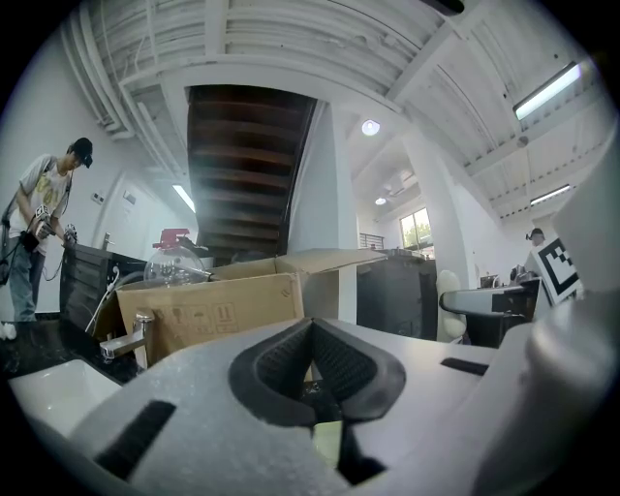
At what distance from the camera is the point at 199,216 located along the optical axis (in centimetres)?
171.5

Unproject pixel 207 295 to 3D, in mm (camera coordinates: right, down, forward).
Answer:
(-217, 107, 270)

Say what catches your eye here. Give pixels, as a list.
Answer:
- clear glass jug (176, 265)

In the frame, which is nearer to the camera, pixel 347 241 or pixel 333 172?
pixel 347 241

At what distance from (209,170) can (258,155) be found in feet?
2.089

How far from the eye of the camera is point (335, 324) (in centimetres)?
9.4

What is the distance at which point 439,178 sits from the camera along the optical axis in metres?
0.863

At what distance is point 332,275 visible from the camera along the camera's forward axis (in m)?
0.689

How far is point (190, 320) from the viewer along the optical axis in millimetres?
256

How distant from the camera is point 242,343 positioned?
0.069 metres

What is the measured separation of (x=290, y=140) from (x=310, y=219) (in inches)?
36.70

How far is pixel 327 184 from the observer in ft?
2.920

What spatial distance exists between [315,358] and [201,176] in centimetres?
206.0

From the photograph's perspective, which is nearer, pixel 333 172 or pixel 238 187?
pixel 333 172

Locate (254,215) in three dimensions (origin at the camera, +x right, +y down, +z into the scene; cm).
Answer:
(-75.0, -42.1, 191.7)

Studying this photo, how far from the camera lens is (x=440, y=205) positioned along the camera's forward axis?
0.873 metres

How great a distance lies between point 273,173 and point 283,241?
1035 millimetres
